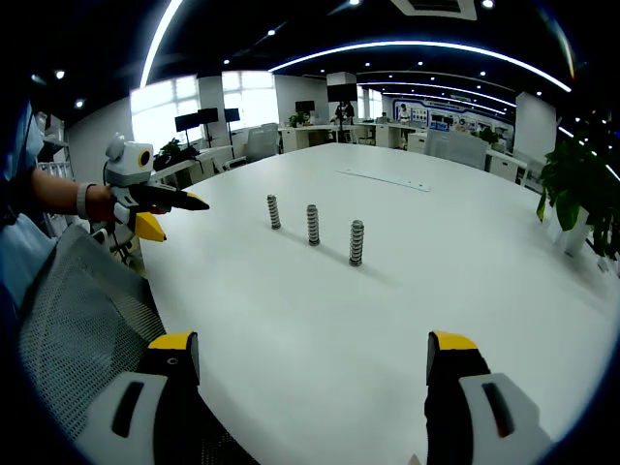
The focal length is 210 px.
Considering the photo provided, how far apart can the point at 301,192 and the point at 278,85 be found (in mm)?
5957

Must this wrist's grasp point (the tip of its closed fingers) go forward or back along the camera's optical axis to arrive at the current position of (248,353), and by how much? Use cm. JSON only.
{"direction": "forward", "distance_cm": 3.4}

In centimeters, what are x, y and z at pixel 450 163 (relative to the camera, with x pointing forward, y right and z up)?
(76.8, 65.8, 36.1)

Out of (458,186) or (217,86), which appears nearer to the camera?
(458,186)

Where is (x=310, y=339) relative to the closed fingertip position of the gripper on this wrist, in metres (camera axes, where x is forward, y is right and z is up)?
(0.046, -0.007, -0.032)

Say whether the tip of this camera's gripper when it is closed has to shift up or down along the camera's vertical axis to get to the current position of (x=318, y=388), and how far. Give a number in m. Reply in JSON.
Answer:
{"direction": "down", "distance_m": 0.058}

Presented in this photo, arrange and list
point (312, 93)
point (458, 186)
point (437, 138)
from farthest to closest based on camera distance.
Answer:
point (312, 93) > point (437, 138) > point (458, 186)

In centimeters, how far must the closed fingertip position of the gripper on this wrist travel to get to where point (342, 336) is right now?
5.9

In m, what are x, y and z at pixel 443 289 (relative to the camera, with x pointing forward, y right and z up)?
(0.202, 0.154, -0.061)

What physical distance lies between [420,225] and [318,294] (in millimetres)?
228

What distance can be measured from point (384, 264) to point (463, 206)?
12.18 inches

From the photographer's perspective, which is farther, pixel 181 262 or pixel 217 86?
pixel 217 86

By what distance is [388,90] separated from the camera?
5794 millimetres

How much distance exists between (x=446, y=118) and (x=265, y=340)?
7.863 meters

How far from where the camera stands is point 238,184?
59.2 centimetres

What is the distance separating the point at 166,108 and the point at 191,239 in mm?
4797

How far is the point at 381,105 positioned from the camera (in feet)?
20.105

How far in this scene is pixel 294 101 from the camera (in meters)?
5.143

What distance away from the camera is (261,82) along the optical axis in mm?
4193

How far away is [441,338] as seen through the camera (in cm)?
8.3

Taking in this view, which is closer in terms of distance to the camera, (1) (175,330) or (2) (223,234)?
(1) (175,330)

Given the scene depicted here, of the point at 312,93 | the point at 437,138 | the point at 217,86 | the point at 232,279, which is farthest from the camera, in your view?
the point at 312,93

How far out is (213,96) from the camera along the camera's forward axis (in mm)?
3493

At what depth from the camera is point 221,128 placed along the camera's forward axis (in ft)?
13.083

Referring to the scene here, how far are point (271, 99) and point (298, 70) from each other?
128.3cm

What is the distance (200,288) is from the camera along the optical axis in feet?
0.757

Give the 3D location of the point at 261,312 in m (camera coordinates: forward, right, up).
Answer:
(0.201, -0.056, -0.078)
